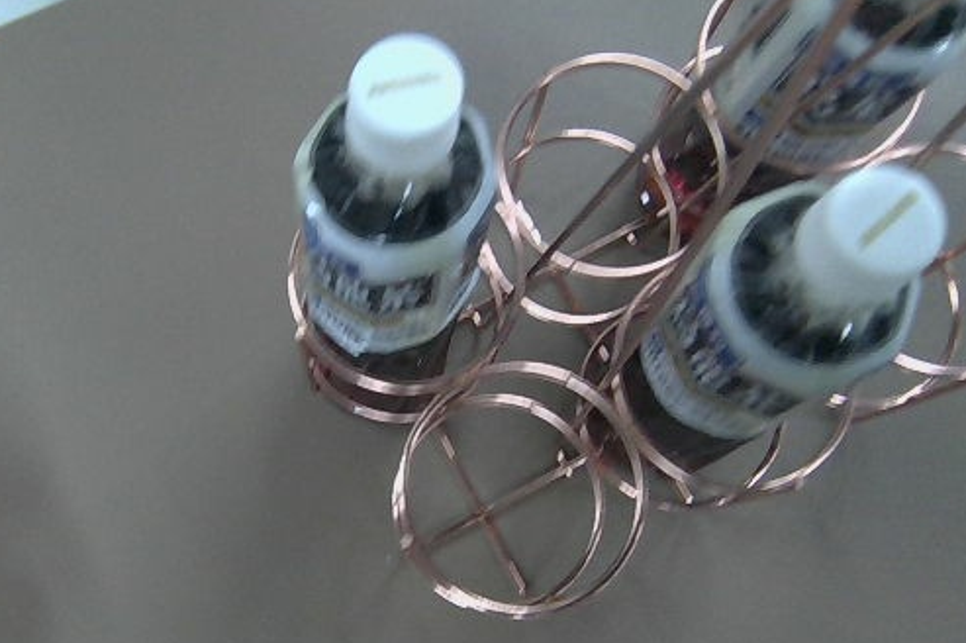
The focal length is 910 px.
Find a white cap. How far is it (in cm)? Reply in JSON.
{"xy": [406, 83], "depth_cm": 24.0}
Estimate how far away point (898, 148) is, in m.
0.46
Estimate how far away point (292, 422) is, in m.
0.44
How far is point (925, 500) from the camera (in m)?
0.43
